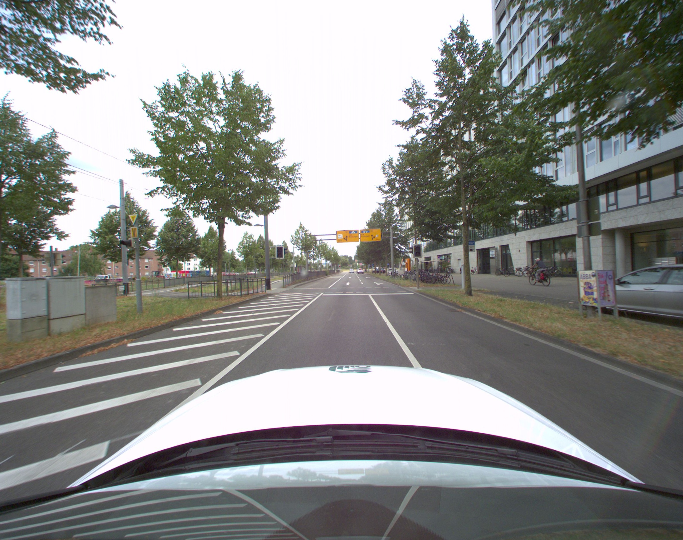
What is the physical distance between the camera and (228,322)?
755 centimetres

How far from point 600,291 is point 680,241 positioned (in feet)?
73.8

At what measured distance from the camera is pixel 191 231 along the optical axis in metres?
42.6

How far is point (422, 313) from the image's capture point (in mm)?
8663

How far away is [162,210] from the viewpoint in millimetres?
10043

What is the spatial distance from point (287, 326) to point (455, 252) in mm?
44388

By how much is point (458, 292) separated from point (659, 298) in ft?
23.9

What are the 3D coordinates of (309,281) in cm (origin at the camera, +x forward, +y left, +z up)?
(2969, 426, -150)

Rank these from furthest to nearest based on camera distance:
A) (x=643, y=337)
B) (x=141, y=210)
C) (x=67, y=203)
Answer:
1. (x=141, y=210)
2. (x=67, y=203)
3. (x=643, y=337)

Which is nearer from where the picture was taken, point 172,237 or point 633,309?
point 633,309

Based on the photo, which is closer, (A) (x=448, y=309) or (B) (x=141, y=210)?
(A) (x=448, y=309)

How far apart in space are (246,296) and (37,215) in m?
14.2

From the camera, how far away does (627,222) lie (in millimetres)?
17086

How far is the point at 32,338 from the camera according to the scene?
18.3ft

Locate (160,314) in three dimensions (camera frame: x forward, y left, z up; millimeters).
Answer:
(7483, 5432, -1330)

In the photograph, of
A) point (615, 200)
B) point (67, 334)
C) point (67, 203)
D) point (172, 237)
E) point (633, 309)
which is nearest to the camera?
point (67, 334)

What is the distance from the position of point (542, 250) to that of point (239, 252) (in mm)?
40400

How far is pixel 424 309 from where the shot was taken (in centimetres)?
946

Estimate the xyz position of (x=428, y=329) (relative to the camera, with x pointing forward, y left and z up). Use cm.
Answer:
(642, -207, -150)

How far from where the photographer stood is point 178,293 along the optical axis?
18.3 metres

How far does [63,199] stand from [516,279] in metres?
32.4

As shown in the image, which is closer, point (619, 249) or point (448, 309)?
point (448, 309)

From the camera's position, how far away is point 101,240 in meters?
29.4
